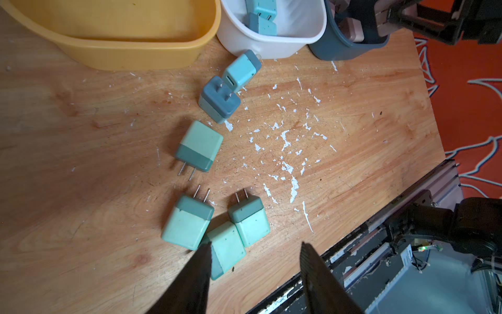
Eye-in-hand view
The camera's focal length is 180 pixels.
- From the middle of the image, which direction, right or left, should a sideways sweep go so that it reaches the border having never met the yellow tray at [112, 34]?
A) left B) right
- B
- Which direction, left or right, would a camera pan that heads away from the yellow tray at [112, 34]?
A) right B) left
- A
